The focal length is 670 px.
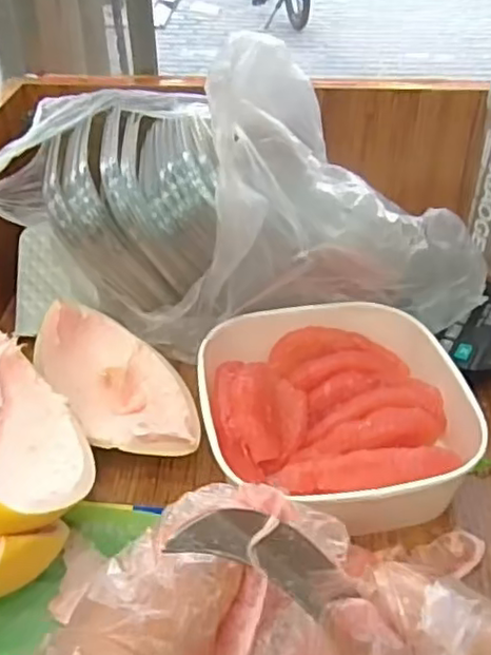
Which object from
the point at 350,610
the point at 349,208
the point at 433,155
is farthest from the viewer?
the point at 433,155

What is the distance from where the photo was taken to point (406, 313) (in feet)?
1.618

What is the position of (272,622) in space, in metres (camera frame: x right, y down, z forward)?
(0.009, 0.098, 0.227)

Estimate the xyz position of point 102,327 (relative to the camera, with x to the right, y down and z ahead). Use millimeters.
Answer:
(-107, 0, 497)

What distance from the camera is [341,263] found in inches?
17.37

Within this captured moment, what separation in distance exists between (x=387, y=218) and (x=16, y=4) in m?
0.410

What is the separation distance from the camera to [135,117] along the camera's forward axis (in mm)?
521

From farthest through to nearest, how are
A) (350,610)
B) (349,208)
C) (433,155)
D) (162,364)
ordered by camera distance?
(433,155), (162,364), (349,208), (350,610)

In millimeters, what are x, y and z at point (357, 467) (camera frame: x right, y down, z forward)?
(63, 79, 386)

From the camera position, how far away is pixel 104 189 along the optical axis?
45.6cm

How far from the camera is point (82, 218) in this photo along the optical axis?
45.8 centimetres

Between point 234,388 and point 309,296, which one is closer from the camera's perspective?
point 234,388

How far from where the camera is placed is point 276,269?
0.438m

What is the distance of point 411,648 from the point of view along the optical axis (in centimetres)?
21.5

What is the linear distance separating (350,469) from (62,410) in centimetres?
17.9

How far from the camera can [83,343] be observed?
0.489 meters

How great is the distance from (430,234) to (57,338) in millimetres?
271

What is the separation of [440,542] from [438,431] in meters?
0.074

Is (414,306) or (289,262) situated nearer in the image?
(289,262)

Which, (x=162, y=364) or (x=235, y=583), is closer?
(x=235, y=583)

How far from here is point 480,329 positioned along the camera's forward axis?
0.520 m

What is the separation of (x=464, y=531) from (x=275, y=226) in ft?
0.709

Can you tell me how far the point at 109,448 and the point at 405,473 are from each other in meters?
0.183
